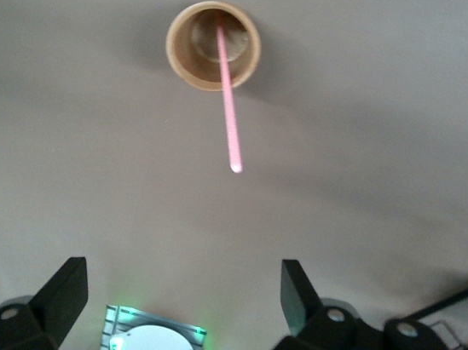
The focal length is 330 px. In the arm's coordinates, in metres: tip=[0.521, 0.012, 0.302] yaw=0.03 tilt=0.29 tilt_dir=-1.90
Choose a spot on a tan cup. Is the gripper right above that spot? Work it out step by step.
Tan cup: pixel (191, 43)
Spot straight below the gripper: (221, 105)
Gap right in the picture ≈ -0.033 m
Gap up in the picture ≈ 0.084 m
Picture right, in the arm's axes = (cos(yaw), sin(yaw)) = (cos(0.03), sin(0.03)) = (1.000, 0.030)
Picture up, in the arm's axes = (-sin(yaw), cos(yaw)) = (-0.030, 1.000)
Move = gap right × picture right + gap up × picture up = -0.033 × (1.000, 0.030) + 0.084 × (-0.030, 1.000) = (-0.036, 0.083) m
New position = tip + move = (0.521, 0.012) + (-0.036, 0.083) = (0.485, 0.095) m
Length of the move = √((-0.036)² + 0.083²) = 0.090 m
Lined up (within 0.02 m)? 0.090 ≥ 0.02, so no
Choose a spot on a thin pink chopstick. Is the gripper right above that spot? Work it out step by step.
Thin pink chopstick: pixel (234, 153)
Spot straight below the gripper: (221, 105)
Gap right in the picture ≈ 0.022 m
Gap up in the picture ≈ 0.017 m, ignoring height (the point only appears below the landing spot because of the viewpoint)
Picture right, in the arm's axes = (cos(yaw), sin(yaw)) = (cos(0.03), sin(0.03)) = (1.000, 0.030)
Picture up, in the arm's axes = (-sin(yaw), cos(yaw)) = (-0.030, 1.000)
Move = gap right × picture right + gap up × picture up = 0.022 × (1.000, 0.030) + 0.017 × (-0.030, 1.000) = (0.021, 0.018) m
New position = tip + move = (0.521, 0.012) + (0.021, 0.018) = (0.542, 0.030) m
Length of the move = √(0.021² + 0.018²) = 0.028 m
Lined up (within 0.02 m)? 0.028 ≥ 0.02, so no
